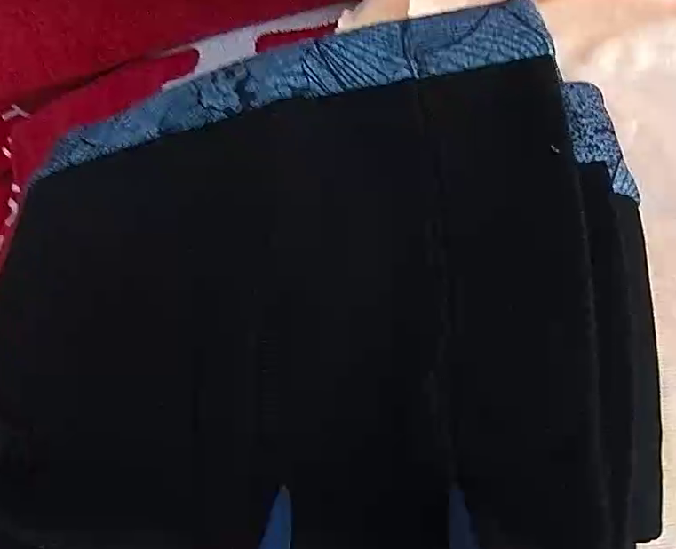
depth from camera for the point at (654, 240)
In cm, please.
The point at (654, 240) sits about 18.2 cm away.
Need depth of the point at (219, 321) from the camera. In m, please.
I'd estimate 0.156 m.
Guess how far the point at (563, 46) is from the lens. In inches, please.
About 8.9 in.
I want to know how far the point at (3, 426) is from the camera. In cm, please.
The camera is 17.9 cm from the point at (3, 426).
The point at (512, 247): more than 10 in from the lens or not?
nope
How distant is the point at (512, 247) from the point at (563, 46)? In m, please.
Estimated: 0.151 m.
